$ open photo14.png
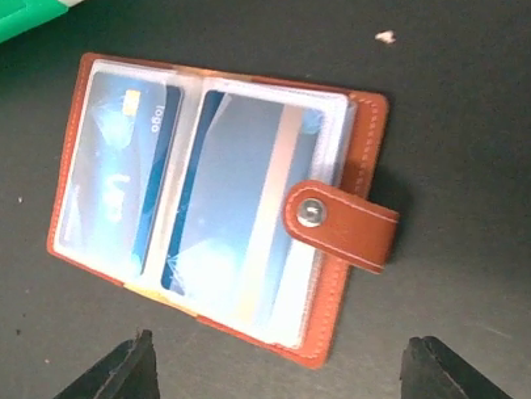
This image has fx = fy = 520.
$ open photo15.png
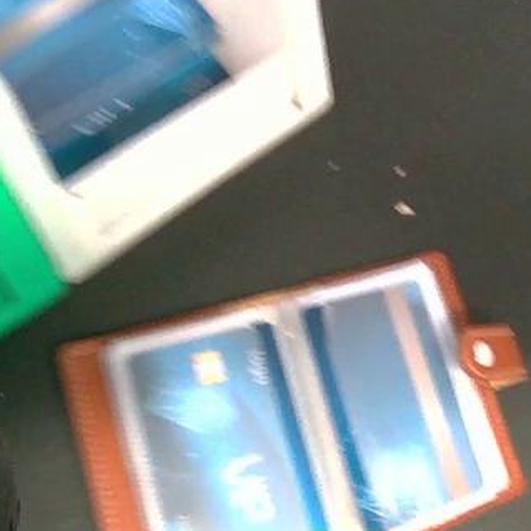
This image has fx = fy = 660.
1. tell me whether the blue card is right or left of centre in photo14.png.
left
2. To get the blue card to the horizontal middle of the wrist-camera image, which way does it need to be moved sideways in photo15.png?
left
